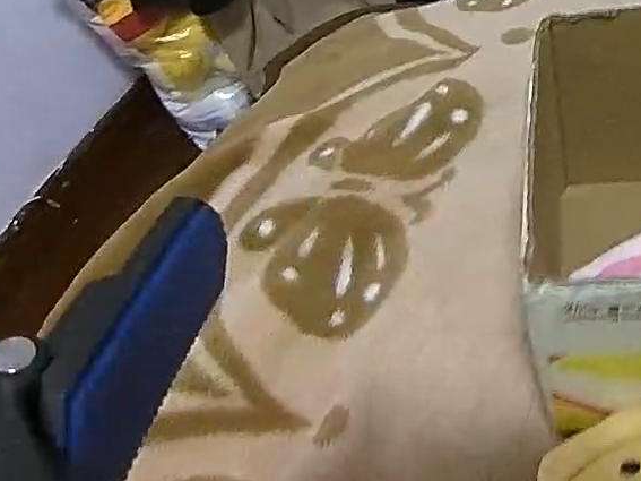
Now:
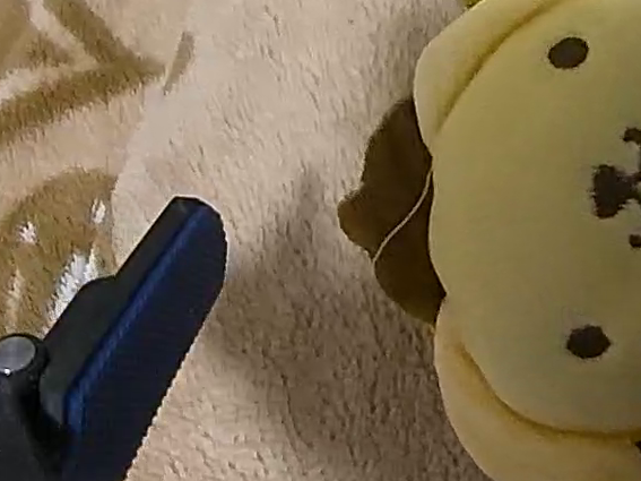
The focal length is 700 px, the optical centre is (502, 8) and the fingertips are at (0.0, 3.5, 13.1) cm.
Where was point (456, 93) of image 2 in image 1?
out of view
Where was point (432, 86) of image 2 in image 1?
[551, 478]
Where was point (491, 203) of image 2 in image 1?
out of view
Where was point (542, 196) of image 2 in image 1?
out of view
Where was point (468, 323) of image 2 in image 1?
out of view
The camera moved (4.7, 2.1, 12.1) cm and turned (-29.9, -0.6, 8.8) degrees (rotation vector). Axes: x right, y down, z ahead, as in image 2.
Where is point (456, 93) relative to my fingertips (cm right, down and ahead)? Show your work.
In image 1: out of view, so can't triangulate
Depth by eye ≈ 12.4 cm
Right of the camera = (x - centre x) × depth / focal length = (456 - 502) × 12.4 / 700 = -0.8 cm
Down from the camera = (y - centre y) × depth / focal length = (93 - 8) × 12.4 / 700 = 1.5 cm
From the fingertips = (right, down, depth) - fingertips = (-0.8, 1.5, 12.4) - (0.0, 3.5, 13.1) = (-0.8, -2.0, -0.7) cm
Would closing now pinch that exact spot? no
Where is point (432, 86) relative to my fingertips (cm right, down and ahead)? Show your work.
In image 1: (551, 478)
Lens distortion: too large to triangulate
Depth by eye ≈ 12.7 cm
Right of the camera = (x - centre x) × depth / focal length = (432 - 502) × 12.7 / 700 = -1.3 cm
Down from the camera = (y - centre y) × depth / focal length = (86 - 8) × 12.7 / 700 = 1.4 cm
From the fingertips = (right, down, depth) - fingertips = (-1.3, 1.4, 12.7) - (0.0, 3.5, 13.1) = (-1.3, -2.1, -0.4) cm
Would closing now pinch that exact spot? no
